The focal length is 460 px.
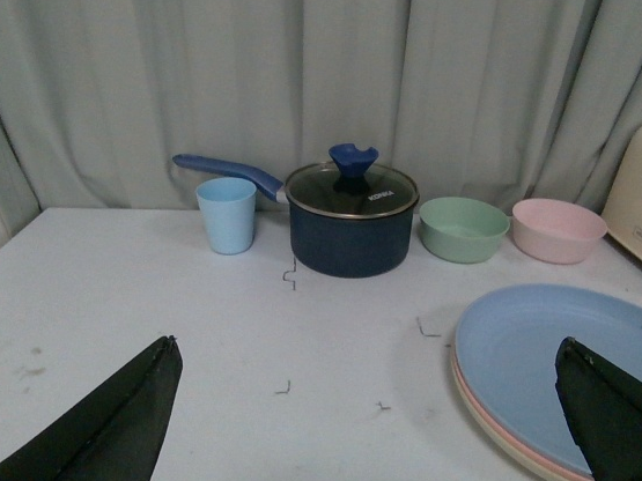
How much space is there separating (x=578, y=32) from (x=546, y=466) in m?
0.506

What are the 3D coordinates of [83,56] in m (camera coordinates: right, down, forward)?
(-0.296, -0.231, 0.571)

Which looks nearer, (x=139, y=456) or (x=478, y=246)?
(x=139, y=456)

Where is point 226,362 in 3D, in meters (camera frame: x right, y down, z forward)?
(-0.092, 0.119, 0.447)

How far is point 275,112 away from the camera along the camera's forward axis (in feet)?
2.015

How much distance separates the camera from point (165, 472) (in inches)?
13.68

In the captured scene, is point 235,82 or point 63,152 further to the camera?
point 63,152

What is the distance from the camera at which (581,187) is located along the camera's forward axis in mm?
683

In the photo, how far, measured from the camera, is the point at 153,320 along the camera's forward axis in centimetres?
49.8

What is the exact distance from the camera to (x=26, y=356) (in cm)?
45.0

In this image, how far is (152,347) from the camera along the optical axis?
9.1 centimetres

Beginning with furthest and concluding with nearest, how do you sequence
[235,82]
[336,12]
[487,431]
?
1. [235,82]
2. [336,12]
3. [487,431]

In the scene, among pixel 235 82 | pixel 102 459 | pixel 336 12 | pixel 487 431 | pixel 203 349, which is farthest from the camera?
pixel 235 82

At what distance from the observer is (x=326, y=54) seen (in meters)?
0.566

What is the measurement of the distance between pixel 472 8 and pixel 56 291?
58.9cm

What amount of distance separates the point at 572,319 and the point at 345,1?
43.1 cm

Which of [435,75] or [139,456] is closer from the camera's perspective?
[139,456]

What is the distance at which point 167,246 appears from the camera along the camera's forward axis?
0.624 metres

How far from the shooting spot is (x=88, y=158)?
2.159 feet

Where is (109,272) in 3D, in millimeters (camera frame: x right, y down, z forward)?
(-265, 40, 573)

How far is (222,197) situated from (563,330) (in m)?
0.435

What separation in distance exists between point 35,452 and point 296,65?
0.576 m

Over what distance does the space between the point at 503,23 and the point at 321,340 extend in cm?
43.3
